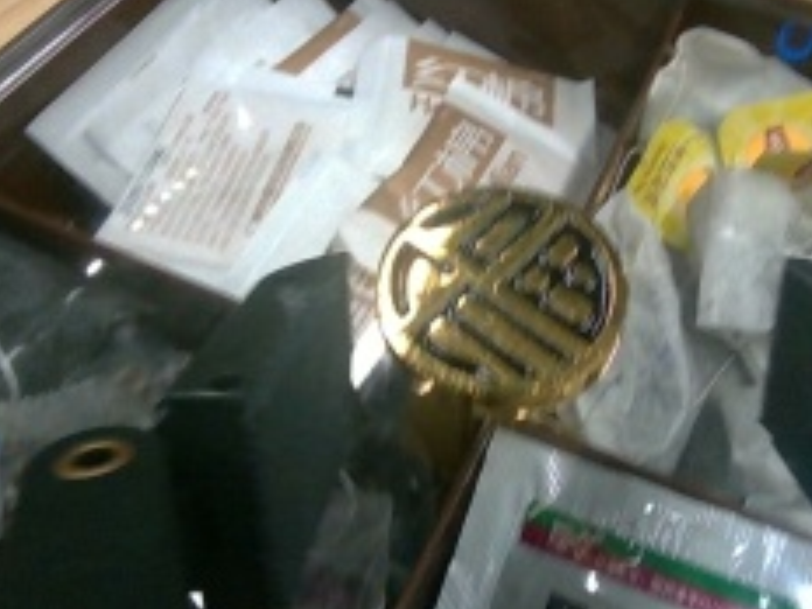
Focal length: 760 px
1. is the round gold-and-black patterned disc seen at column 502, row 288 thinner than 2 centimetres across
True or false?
false
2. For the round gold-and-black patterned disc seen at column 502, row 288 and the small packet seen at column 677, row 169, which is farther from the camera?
The small packet is further.
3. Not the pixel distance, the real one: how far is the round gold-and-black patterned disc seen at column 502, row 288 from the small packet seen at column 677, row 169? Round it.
Close to 0.10 metres.
